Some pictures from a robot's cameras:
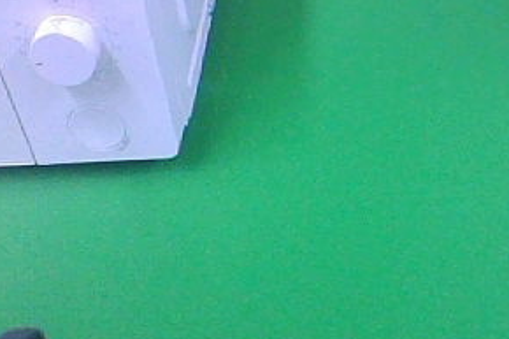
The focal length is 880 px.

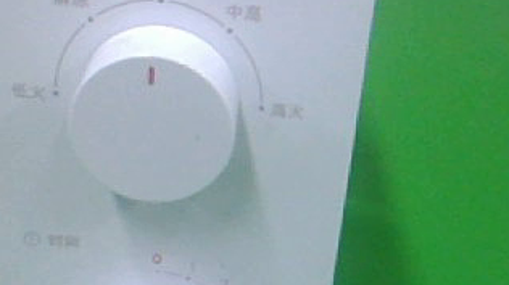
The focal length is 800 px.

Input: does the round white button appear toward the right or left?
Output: left
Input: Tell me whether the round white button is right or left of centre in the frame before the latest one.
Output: left
